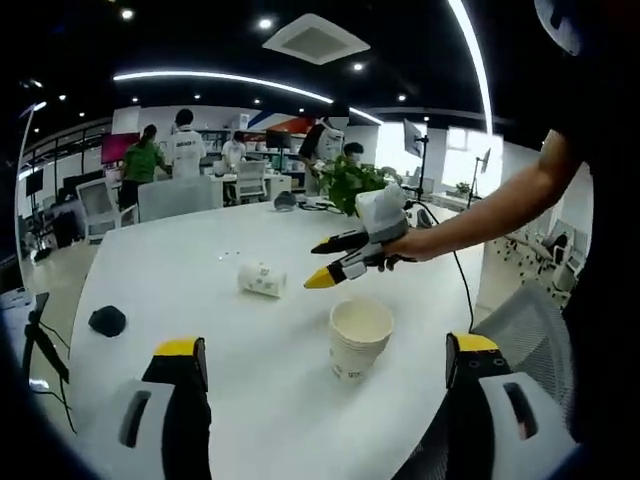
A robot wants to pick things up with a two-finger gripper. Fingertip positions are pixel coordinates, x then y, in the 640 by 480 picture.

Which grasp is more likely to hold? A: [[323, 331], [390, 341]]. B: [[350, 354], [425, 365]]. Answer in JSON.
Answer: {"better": "A", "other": "finger_hits_object"}

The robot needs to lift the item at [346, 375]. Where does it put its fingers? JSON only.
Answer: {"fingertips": [[322, 329], [391, 345]]}

